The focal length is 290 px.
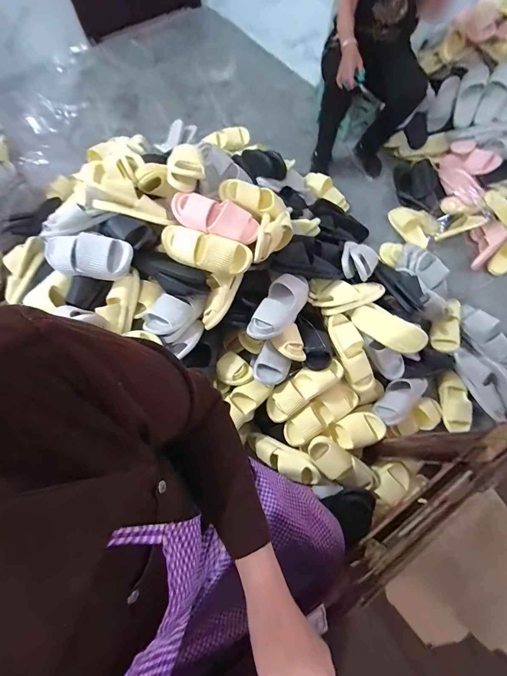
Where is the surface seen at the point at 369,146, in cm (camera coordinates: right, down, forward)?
(68.1, -112.2, 168.2)

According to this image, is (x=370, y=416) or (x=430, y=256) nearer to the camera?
(x=370, y=416)

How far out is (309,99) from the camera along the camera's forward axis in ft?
5.754

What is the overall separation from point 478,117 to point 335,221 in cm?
91.1

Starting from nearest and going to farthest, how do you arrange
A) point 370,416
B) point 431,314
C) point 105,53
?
point 370,416
point 431,314
point 105,53

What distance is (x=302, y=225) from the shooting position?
123.2 cm

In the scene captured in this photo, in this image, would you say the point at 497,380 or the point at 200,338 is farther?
the point at 497,380

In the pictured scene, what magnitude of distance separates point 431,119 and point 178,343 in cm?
184.9

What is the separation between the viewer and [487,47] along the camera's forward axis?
1442mm

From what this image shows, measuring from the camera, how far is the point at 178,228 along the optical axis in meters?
0.911

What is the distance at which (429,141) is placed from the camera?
1.563 m

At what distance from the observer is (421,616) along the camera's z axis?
1.007 feet

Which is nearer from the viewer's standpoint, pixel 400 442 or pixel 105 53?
pixel 400 442

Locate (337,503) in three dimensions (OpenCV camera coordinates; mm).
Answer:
(262, 514, 896)

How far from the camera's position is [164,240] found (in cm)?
92.3

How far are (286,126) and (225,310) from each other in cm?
154.6

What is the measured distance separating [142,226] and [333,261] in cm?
73.1

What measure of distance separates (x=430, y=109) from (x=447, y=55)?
1.231 ft

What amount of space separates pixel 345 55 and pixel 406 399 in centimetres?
141.0

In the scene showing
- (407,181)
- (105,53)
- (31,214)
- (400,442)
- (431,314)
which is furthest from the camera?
(105,53)

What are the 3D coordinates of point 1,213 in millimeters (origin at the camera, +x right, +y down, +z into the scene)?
(-1221, -607, 1389)

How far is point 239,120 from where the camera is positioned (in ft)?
6.015

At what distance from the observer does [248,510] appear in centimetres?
32.1
